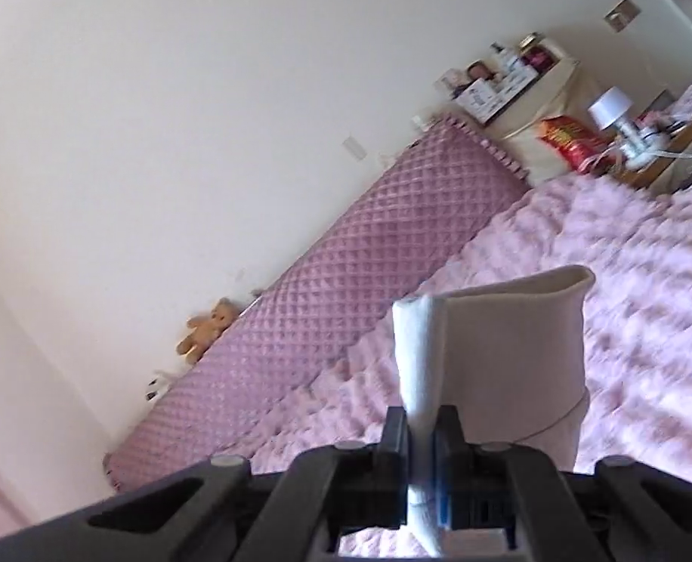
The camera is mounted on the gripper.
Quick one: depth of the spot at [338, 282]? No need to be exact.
About 2.03 metres.
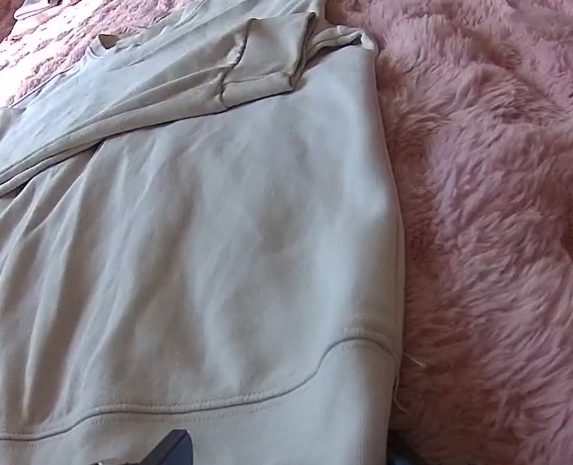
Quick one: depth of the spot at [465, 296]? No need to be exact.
About 0.17 metres.
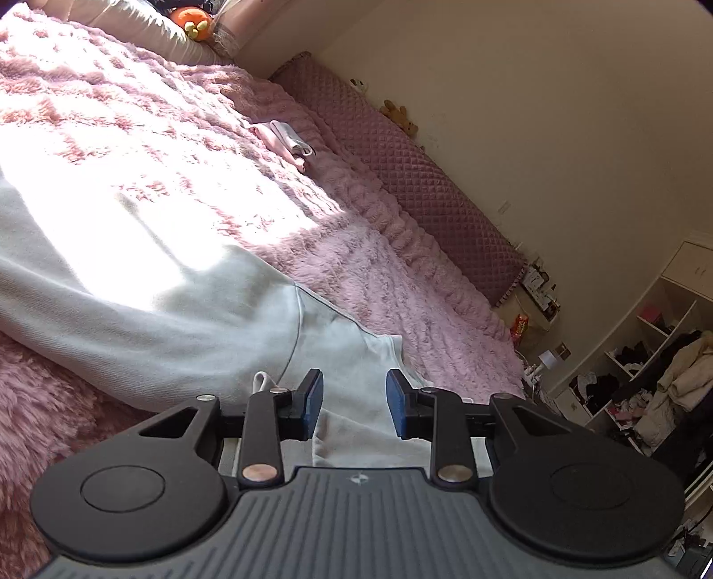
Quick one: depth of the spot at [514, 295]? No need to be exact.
About 2.04 metres.
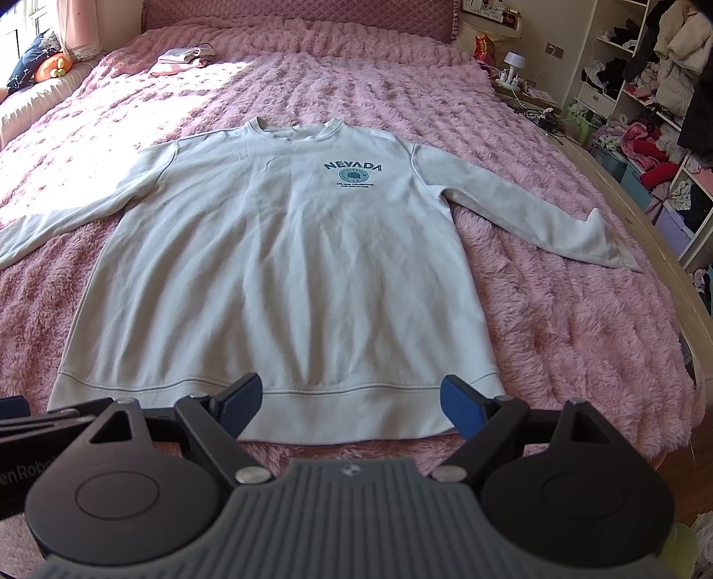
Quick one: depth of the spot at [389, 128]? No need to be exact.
About 0.67 metres.
